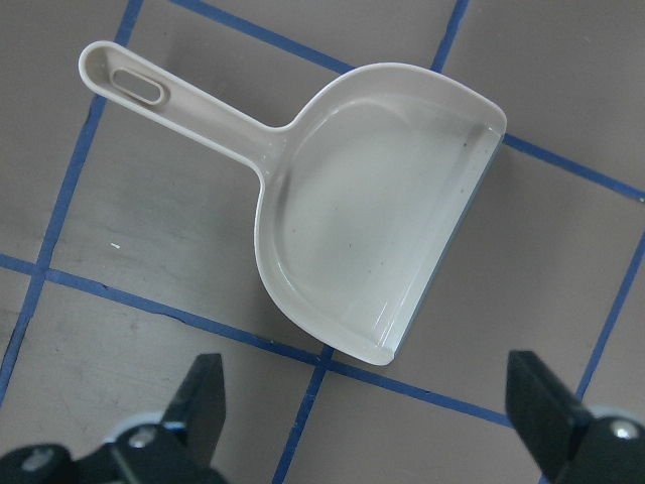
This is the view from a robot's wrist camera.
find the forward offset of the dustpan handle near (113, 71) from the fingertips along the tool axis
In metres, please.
0.16 metres.
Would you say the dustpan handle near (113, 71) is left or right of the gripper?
Left.
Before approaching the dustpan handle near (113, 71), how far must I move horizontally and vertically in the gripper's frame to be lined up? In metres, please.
0.15 metres left, 0.11 metres up.
